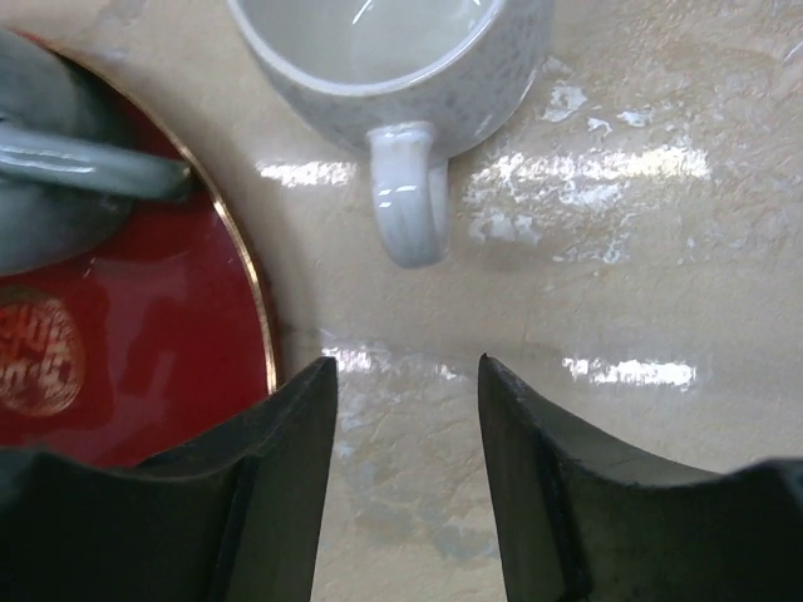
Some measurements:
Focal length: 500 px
A tool is carried from the white mug located at (405,82) straight over to the teal mug located at (73,176). Does it head left or right in the picture? Left
Suppose the camera were aimed squarely at the white mug located at (405,82). Which way, right or left, should it pan to center the teal mug located at (73,176)? Left
